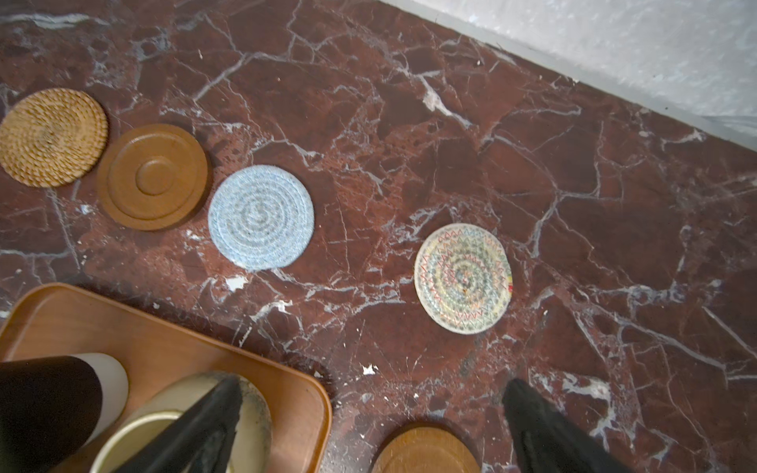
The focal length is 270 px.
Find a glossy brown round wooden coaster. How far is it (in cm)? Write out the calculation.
Pixel: (153, 173)
Endpoints: (140, 127), (166, 227)
Size in pixels = √((166 − 140)² + (227 − 127)²) = 103 px
True size ≈ 10.8 cm
Depth = focal length × true size ÷ size in pixels = 270 × 10.8 ÷ 103 = 28.3 cm
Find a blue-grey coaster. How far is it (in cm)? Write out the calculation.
Pixel: (261, 219)
Endpoints: (208, 223), (313, 211)
Size in pixels = √((313 − 208)² + (223 − 211)²) = 106 px
True size ≈ 10.8 cm
Depth = focal length × true size ÷ size in pixels = 270 × 10.8 ÷ 106 = 27.5 cm
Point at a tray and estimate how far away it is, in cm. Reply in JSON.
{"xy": [61, 321], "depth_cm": 25.4}
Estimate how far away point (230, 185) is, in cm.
28.2
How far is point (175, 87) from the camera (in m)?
0.306
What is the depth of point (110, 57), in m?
0.308
